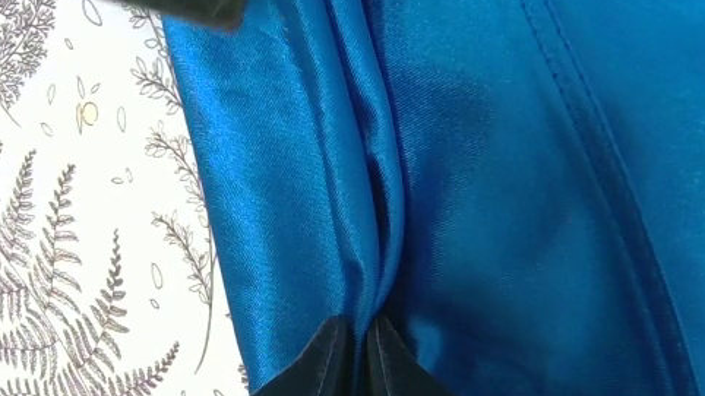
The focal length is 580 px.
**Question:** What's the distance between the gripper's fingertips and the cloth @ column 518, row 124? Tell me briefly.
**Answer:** About 6.4 centimetres straight-line.

